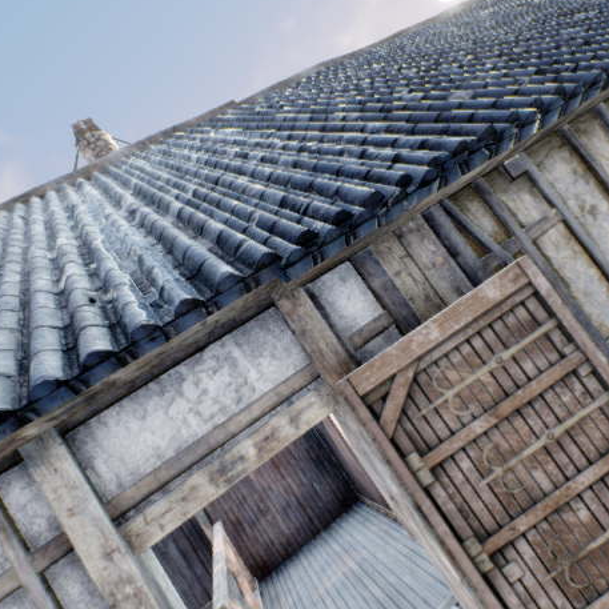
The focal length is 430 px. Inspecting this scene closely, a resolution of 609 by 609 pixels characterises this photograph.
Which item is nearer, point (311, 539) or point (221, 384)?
point (221, 384)

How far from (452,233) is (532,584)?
1.91 meters

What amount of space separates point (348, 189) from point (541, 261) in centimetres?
153

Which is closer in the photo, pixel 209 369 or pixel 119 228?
pixel 209 369

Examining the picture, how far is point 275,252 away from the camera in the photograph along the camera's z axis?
178 centimetres

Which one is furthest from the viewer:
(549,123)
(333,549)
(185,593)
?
(185,593)

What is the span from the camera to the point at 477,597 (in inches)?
83.6

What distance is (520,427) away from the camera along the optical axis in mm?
2151

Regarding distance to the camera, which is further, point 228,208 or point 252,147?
point 252,147

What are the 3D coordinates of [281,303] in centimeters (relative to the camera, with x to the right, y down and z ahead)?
(-12, -1, 232)

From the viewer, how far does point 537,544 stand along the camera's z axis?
6.84ft

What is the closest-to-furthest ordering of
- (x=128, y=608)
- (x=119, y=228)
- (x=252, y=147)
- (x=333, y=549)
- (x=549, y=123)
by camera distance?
1. (x=128, y=608)
2. (x=549, y=123)
3. (x=119, y=228)
4. (x=252, y=147)
5. (x=333, y=549)

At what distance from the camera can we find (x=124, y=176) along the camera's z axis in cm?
427

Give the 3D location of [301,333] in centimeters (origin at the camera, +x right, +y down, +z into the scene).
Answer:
(-1, 16, 229)

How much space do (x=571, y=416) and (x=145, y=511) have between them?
2.13 metres

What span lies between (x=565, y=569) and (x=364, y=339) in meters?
1.48

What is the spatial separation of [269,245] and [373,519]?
5.66 m

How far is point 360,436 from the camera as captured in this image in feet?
7.52

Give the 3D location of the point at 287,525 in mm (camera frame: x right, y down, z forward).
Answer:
(-285, 3633, 6956)

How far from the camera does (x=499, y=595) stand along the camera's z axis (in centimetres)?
206

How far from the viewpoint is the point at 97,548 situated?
1.86 m

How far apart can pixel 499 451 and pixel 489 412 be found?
0.19m

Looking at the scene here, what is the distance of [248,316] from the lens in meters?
2.28
